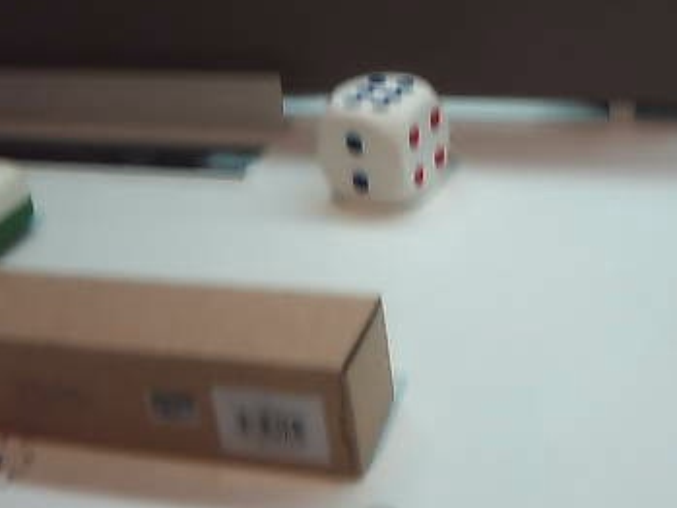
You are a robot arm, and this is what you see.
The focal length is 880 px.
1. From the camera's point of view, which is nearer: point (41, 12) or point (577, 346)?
Looking at point (41, 12) and point (577, 346), what sits nearer the lens is point (577, 346).
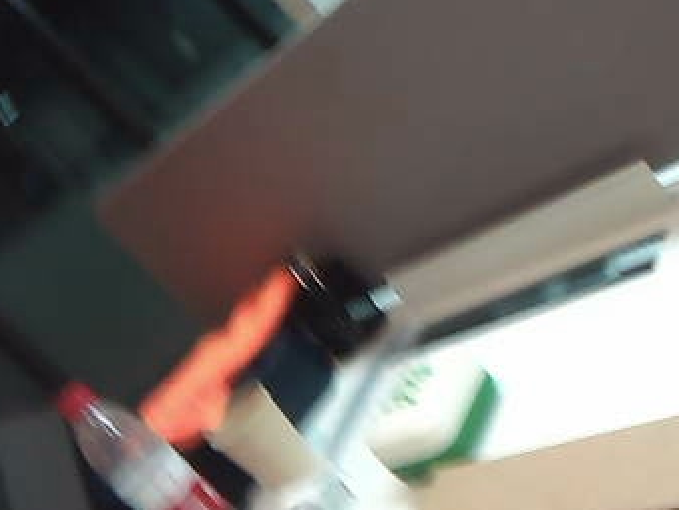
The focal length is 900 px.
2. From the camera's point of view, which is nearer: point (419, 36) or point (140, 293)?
Looking at point (419, 36) and point (140, 293), what sits nearer the lens is point (419, 36).
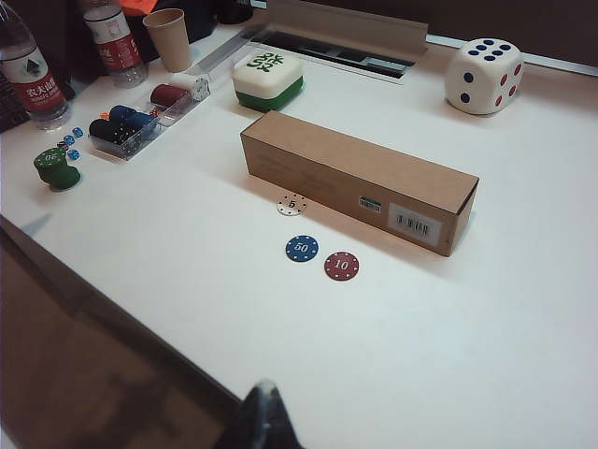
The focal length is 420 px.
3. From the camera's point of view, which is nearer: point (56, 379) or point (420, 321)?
Looking at point (56, 379) and point (420, 321), what sits nearer the lens is point (420, 321).
